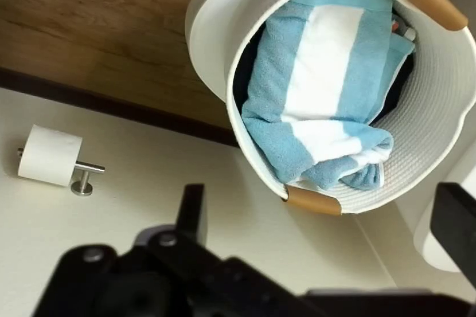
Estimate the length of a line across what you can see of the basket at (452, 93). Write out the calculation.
Physical size ≈ 35.5 cm
Edge pixels: (232, 127), (449, 2)
Size in pixels = √((449 - 232)² + (127 - 2)²) = 250 px
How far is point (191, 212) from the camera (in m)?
0.134
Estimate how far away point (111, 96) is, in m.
1.447
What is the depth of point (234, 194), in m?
1.277
